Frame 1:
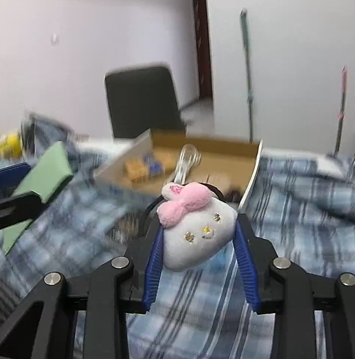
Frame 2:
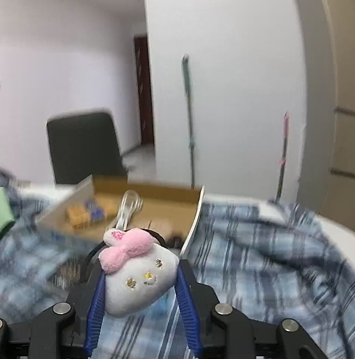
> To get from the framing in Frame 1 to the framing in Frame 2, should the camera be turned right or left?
right
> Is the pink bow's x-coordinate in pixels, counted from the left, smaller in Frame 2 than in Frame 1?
yes
